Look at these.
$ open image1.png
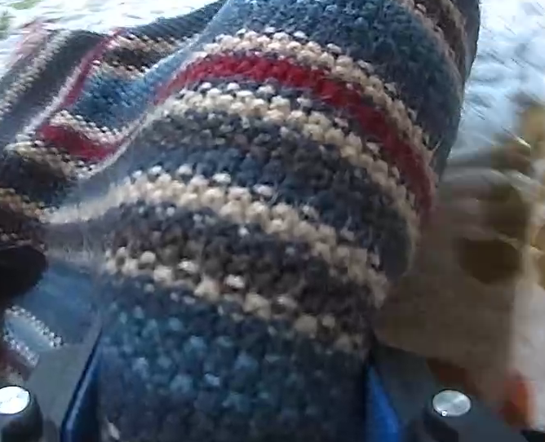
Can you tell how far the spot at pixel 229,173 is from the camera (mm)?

93 millimeters.

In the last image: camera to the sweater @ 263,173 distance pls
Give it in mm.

92 millimeters.

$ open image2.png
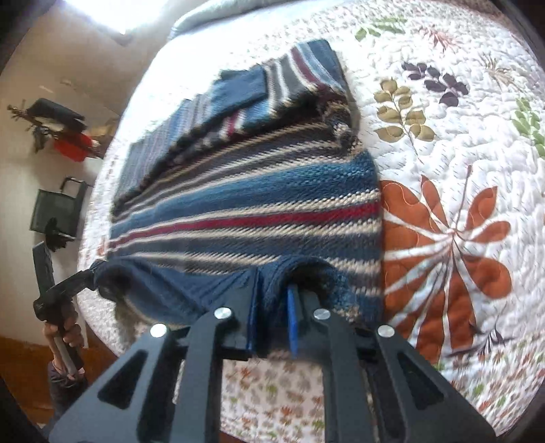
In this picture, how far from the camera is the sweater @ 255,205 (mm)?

194 millimeters.

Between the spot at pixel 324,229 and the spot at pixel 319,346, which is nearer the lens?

The spot at pixel 319,346.

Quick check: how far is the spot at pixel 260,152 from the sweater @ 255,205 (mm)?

58 millimeters.

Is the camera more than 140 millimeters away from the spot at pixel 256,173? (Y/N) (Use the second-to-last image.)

N.

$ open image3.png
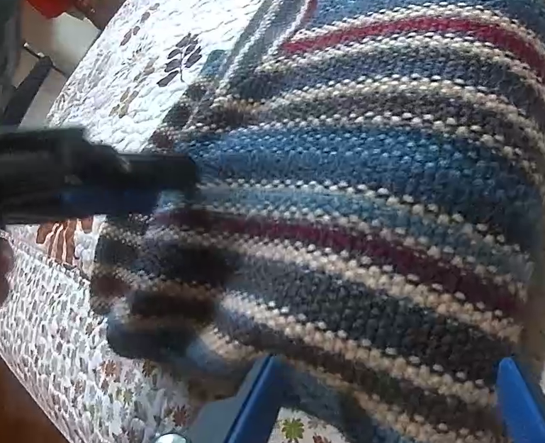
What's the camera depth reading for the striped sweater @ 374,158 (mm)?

148 millimeters.

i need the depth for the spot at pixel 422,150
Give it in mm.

139 millimeters.

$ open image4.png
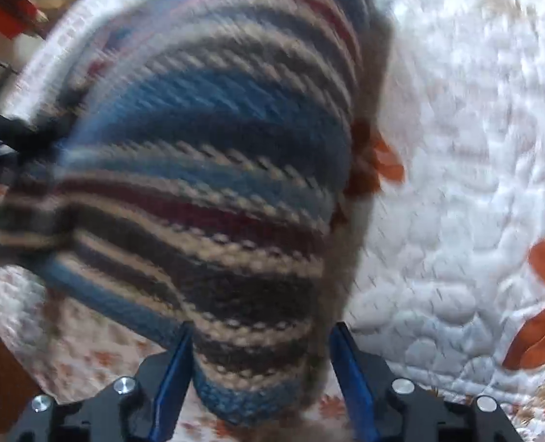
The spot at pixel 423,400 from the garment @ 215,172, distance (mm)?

88 millimeters.

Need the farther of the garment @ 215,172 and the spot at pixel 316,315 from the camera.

The spot at pixel 316,315.

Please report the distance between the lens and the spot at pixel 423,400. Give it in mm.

62 millimeters.

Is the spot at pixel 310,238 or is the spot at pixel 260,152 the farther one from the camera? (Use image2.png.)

The spot at pixel 260,152.

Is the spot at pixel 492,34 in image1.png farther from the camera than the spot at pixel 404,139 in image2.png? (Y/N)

Y.

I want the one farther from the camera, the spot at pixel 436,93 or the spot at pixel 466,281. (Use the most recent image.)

The spot at pixel 436,93.

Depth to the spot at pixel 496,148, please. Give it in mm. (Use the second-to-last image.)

132 millimeters.

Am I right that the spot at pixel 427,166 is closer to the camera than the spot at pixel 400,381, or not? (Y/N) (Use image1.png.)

N.

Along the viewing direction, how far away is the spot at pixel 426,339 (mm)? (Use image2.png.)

111 millimeters.

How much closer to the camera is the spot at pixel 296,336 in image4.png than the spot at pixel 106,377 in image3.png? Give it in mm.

226 millimeters.

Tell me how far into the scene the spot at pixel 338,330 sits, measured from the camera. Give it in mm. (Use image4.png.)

105 millimeters.

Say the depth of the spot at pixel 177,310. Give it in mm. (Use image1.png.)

89 millimeters.

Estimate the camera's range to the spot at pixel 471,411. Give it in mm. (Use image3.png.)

120 millimeters.

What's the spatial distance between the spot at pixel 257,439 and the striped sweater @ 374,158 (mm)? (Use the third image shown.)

99 millimeters.

